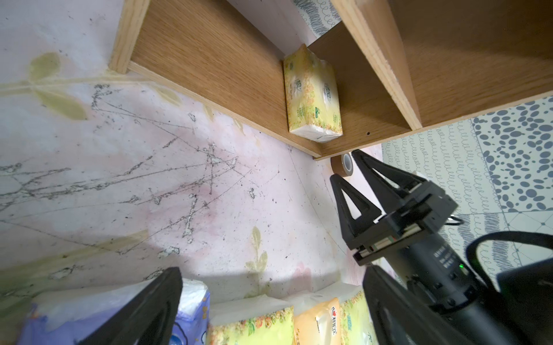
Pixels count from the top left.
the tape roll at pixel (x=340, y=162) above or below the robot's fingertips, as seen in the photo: above
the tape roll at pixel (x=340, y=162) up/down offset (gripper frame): 87 millimetres down
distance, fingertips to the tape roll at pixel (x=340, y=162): 353 millimetres
